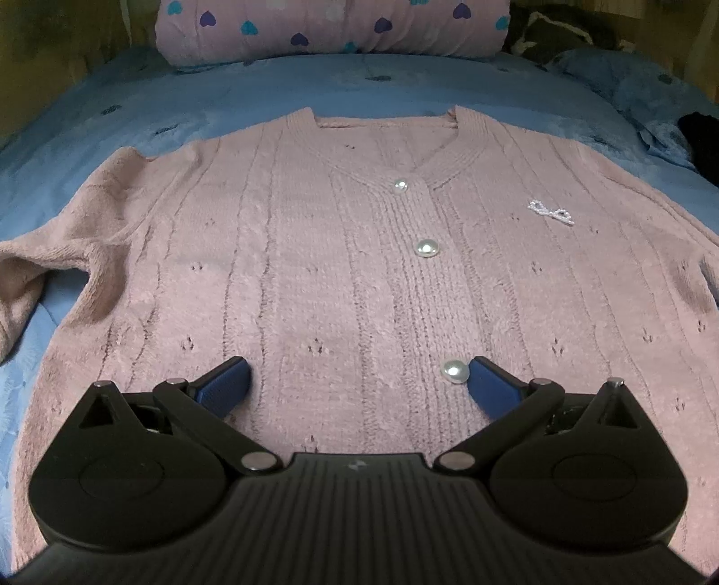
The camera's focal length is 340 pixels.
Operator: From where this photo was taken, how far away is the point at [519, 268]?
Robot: The depth is 18.0 cm.
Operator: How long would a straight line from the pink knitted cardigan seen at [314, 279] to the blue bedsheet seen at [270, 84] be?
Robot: Somewhere around 47.4 cm.
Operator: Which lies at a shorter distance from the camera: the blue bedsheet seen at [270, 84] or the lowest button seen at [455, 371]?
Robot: The lowest button, I think.
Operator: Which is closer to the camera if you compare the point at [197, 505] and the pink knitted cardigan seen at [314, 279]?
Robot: Should be the point at [197, 505].
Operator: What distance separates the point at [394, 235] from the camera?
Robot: Roughly 19.9 cm.
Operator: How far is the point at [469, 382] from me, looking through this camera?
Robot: The point at [469, 382] sits about 13.0 cm away.
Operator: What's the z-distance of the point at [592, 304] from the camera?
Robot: Maybe 16.0 cm.
